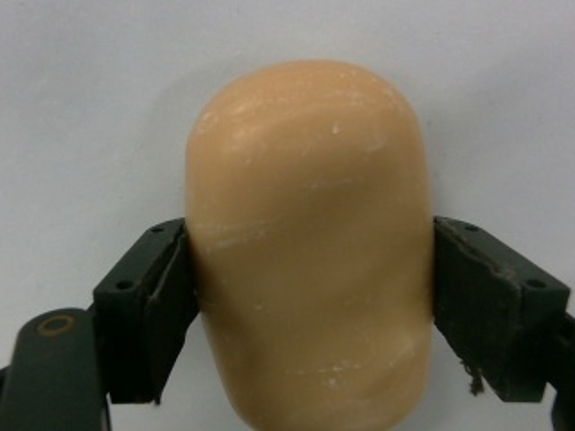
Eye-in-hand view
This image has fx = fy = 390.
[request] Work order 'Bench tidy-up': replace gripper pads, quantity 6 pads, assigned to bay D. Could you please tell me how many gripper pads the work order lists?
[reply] 6 pads
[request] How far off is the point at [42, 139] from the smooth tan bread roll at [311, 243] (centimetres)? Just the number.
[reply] 7.9
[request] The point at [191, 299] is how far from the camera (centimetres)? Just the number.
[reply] 9.0
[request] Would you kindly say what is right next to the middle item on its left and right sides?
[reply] A dark gripper jaw is next to it on each side.
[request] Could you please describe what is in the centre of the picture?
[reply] It is a smooth, tan, oblong object with rounded ends and a few pale marks.
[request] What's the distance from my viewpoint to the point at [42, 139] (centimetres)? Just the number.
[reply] 10.3
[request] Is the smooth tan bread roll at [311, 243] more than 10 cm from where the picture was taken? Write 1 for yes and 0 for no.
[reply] 0
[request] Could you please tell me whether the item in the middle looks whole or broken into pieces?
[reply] Whole, in one piece
